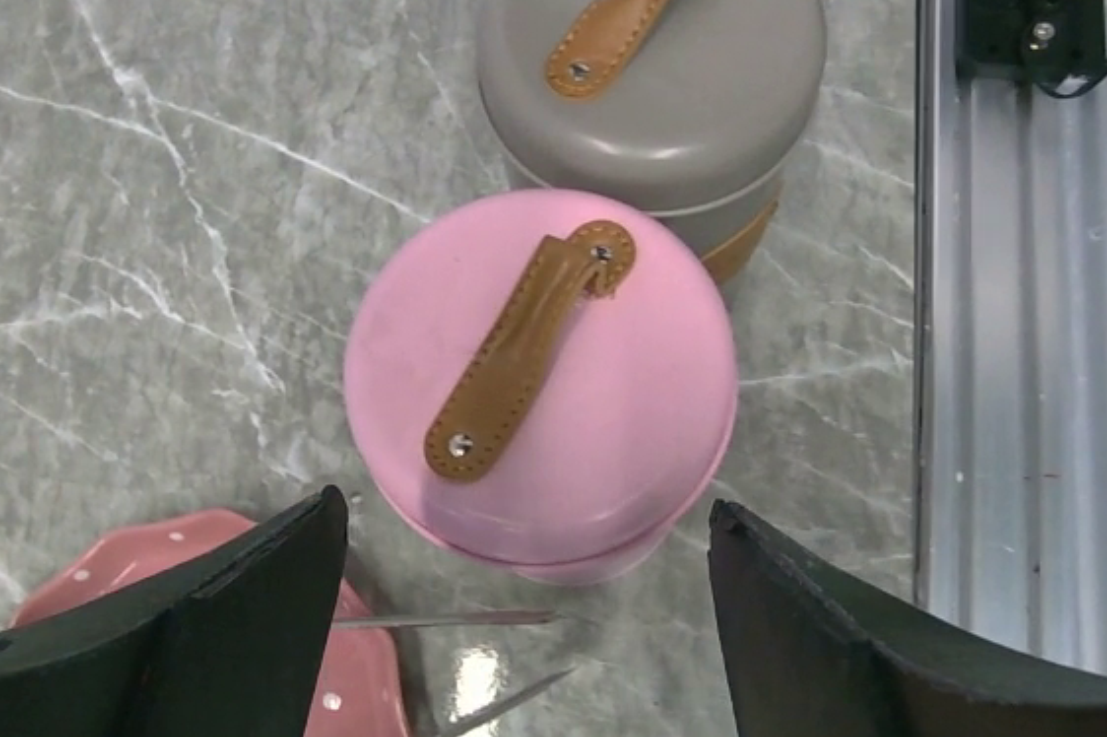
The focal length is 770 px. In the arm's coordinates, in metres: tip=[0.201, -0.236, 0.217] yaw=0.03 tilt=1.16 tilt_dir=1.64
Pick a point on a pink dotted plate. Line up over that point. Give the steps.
Pink dotted plate: at (355, 730)
Going straight down, the gripper lands at: (550, 544)
Gap right in the image ~ -0.099 m
Gap up in the image ~ -0.061 m
Image right, in the arm's axes = (cos(yaw), sin(yaw)) = (cos(0.03), sin(0.03)) = (1.000, 0.030)
Image up, in the arm's axes = (-sin(yaw), cos(yaw)) = (-0.030, 1.000)
Move = gap right * image right + gap up * image up = -0.099 * (1.000, 0.030) + (-0.061) * (-0.030, 1.000) = (-0.097, -0.064) m
Target = tip + move = (0.201, -0.236) + (-0.097, -0.064) = (0.104, -0.300) m
Distance to move = sqrt((-0.097)**2 + (-0.064)**2) = 0.116 m
Lined up before the move (within 0.02 m)? 0.116 >= 0.02, so no
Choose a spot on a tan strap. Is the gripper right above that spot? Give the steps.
Tan strap: at (495, 391)
Going straight down, the gripper lands at: (550, 544)
Gap right in the image ~ -0.014 m
Gap up in the image ~ 0.037 m
Image right, in the arm's axes = (cos(yaw), sin(yaw)) = (cos(0.03), sin(0.03)) = (1.000, 0.030)
Image up, in the arm's axes = (-sin(yaw), cos(yaw)) = (-0.030, 1.000)
Move = gap right * image right + gap up * image up = -0.014 * (1.000, 0.030) + 0.037 * (-0.030, 1.000) = (-0.015, 0.037) m
Target = tip + move = (0.201, -0.236) + (-0.015, 0.037) = (0.186, -0.199) m
Distance to move = sqrt((-0.015)**2 + 0.037**2) = 0.040 m
Lined up (within 0.02 m)? 0.040 >= 0.02, so no
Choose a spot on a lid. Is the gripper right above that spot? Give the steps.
Lid: at (544, 379)
Going straight down, the gripper lands at: (550, 544)
Gap right in the image ~ -0.002 m
Gap up in the image ~ 0.042 m
Image right, in the arm's axes = (cos(yaw), sin(yaw)) = (cos(0.03), sin(0.03)) = (1.000, 0.030)
Image up, in the arm's axes = (-sin(yaw), cos(yaw)) = (-0.030, 1.000)
Move = gap right * image right + gap up * image up = -0.002 * (1.000, 0.030) + 0.042 * (-0.030, 1.000) = (-0.003, 0.042) m
Target = tip + move = (0.201, -0.236) + (-0.003, 0.042) = (0.198, -0.194) m
Distance to move = sqrt((-0.003)**2 + 0.042**2) = 0.042 m
Lined up (within 0.02 m)? 0.042 >= 0.02, so no
